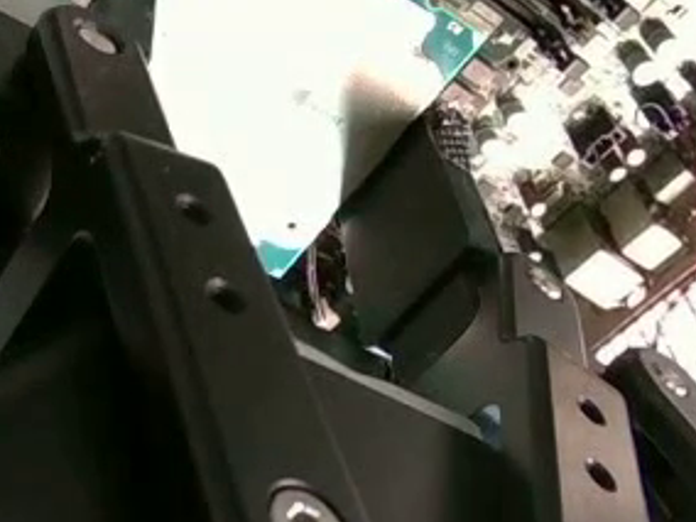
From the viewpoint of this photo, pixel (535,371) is 116 millimeters away.
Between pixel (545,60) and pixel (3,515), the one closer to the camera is pixel (3,515).
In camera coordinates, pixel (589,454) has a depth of 104 millimeters.
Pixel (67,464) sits 72 millimeters from the camera.
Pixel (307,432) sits 78 millimeters from the camera.
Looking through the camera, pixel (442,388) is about 135 millimeters away.
